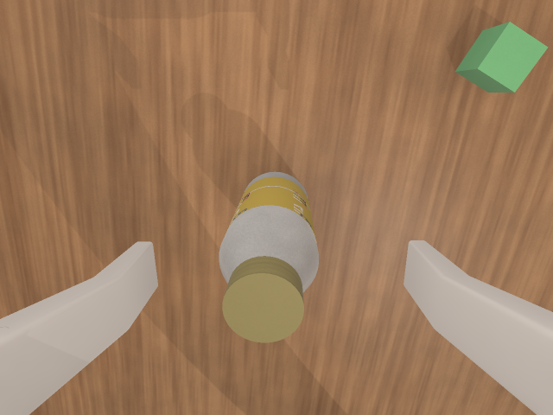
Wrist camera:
1. distance camera the cube seen at (x=501, y=58)
0.179 meters.
2. Would you say point (x=5, y=301) is behind the bottle seen at (x=269, y=258), depth-wise, from the camera's view? Yes or no?
Yes.
3. How far into the scene is point (x=492, y=142), counting from the camera?
0.218 meters.
4. What distance separates point (x=524, y=193) from the camera?
0.228 meters.
